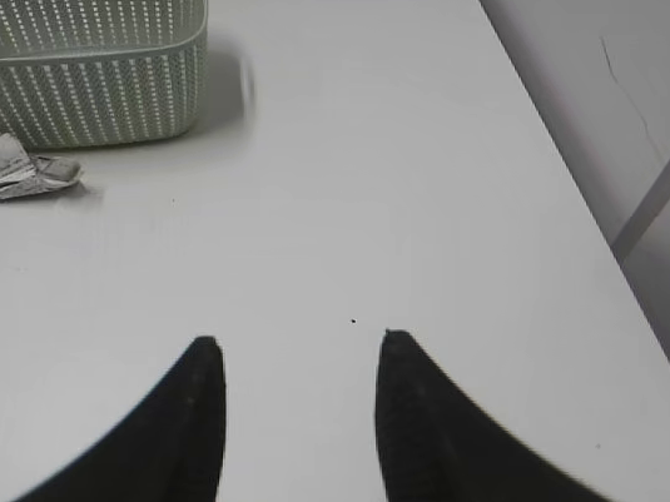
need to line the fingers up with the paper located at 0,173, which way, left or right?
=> Left, no doubt.
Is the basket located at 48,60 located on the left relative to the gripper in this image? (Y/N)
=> Y.
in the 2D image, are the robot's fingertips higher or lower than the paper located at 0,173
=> In the 2D image, the robot's fingertips appear lower than the paper located at 0,173.
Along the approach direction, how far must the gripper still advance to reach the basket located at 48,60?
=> About 321 millimetres, forward only.
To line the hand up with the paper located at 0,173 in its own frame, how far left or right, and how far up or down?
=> You'd move 210 millimetres left and 57 millimetres down.
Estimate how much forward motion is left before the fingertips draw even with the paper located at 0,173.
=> Roughly 329 millimetres ahead of the tips.
